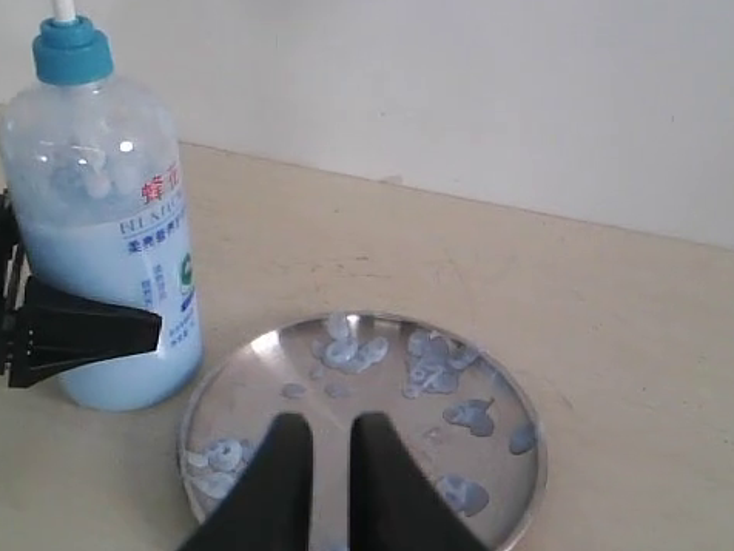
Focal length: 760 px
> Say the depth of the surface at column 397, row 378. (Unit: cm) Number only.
48.3
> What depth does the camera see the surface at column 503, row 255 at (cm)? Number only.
60.6
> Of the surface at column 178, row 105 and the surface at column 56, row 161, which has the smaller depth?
surface at column 56, row 161
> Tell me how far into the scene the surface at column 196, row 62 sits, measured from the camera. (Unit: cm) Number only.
67.5
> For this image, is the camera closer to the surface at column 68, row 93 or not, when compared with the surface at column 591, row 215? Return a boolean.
true
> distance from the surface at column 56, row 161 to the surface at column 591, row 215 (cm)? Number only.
43.4
